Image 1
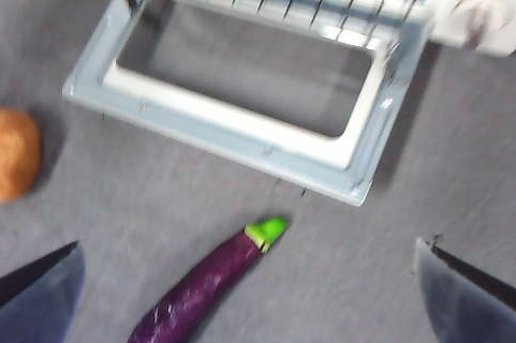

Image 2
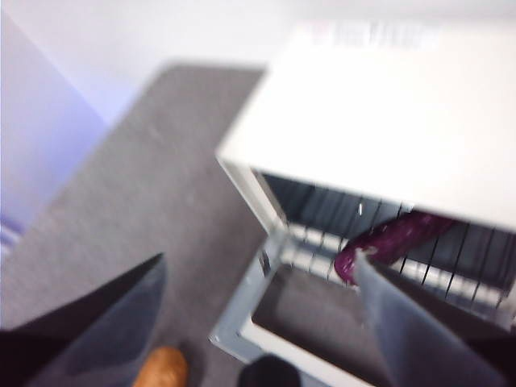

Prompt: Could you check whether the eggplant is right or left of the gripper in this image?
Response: Right

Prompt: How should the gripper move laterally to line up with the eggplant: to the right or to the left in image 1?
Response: Left

